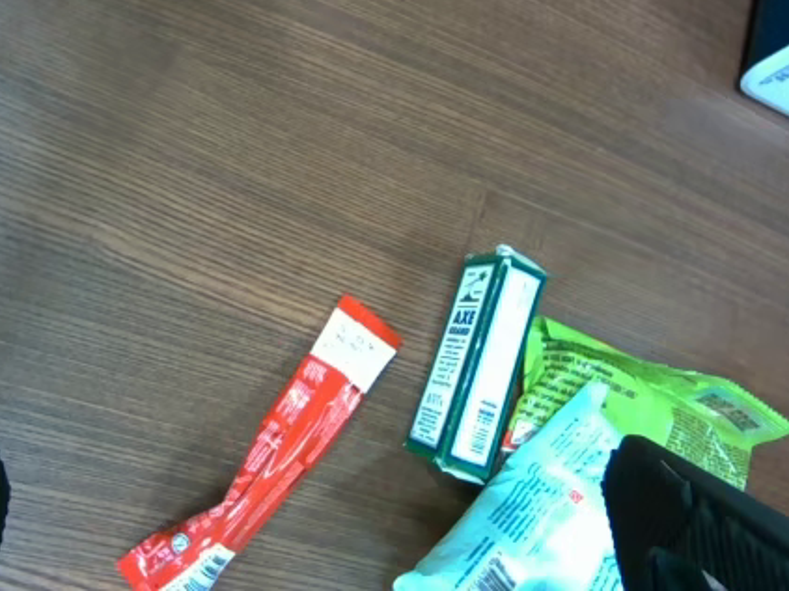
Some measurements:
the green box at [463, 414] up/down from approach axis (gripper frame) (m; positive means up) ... -0.096
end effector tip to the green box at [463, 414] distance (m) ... 0.170
